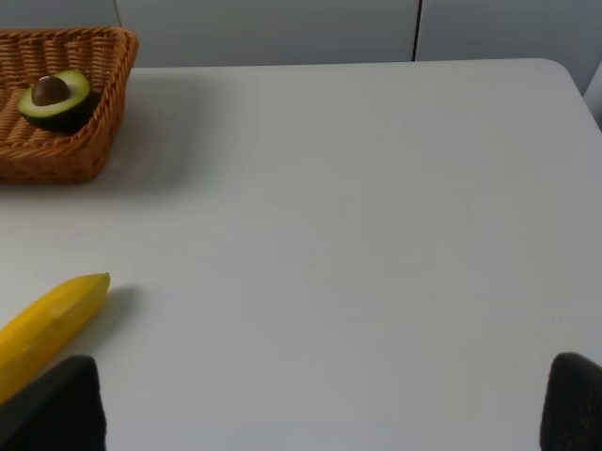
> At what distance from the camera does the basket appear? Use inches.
It's 18.5 in away.
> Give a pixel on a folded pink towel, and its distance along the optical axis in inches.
The camera can't see the folded pink towel from here.
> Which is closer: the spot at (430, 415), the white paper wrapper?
I can't see the white paper wrapper here.
